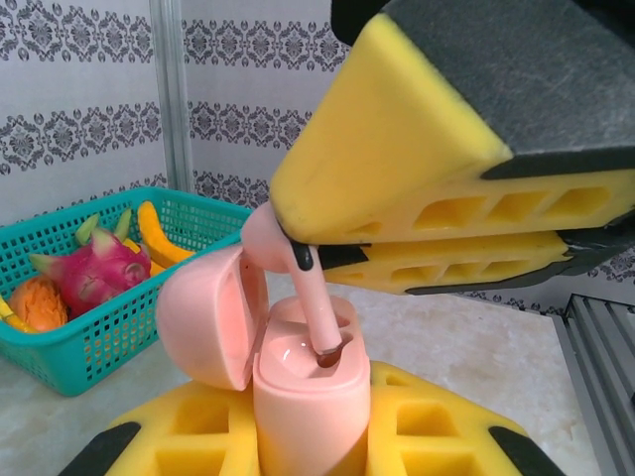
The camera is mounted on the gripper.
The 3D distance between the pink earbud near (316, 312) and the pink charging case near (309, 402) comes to 2 centimeters.
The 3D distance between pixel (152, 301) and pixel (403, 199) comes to 41 centimeters.
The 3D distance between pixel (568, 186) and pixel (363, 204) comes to 3 centimeters.
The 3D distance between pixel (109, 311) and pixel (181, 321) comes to 34 centimeters.
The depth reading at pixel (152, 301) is 42 centimeters.
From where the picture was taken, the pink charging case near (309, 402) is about 6 centimeters away.
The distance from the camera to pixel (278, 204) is 8 centimeters.
